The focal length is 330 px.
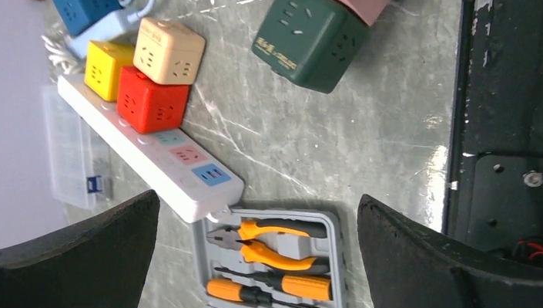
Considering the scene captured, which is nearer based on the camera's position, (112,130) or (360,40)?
(360,40)

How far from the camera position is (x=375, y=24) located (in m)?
0.282

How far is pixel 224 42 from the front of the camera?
38.2 centimetres

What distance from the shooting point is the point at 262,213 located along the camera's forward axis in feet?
1.140

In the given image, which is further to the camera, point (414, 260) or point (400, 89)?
point (400, 89)

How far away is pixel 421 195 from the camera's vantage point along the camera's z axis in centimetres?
27.7

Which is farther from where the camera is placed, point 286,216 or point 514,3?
point 286,216

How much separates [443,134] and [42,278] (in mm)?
270

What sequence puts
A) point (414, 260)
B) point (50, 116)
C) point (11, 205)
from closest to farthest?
point (414, 260) → point (50, 116) → point (11, 205)

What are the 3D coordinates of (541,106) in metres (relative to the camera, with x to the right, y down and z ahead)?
(0.182, -0.032, 0.223)

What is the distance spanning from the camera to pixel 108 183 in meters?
0.561

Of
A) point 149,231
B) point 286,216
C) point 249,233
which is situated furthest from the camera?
point 249,233

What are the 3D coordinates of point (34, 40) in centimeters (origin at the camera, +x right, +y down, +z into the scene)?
(-44.6, -21.3, 62.3)

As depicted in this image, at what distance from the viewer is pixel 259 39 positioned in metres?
0.241

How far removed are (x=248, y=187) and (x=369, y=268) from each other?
264 millimetres

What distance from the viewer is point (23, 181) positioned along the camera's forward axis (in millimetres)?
625

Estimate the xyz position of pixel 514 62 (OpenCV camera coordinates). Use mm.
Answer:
(169, -63, 229)

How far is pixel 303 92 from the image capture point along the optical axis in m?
0.330

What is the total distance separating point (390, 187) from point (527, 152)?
101mm

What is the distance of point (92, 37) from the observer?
0.457 meters

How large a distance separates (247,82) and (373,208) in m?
0.269

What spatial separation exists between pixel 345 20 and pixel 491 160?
14.6 cm

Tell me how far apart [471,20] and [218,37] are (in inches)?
10.05
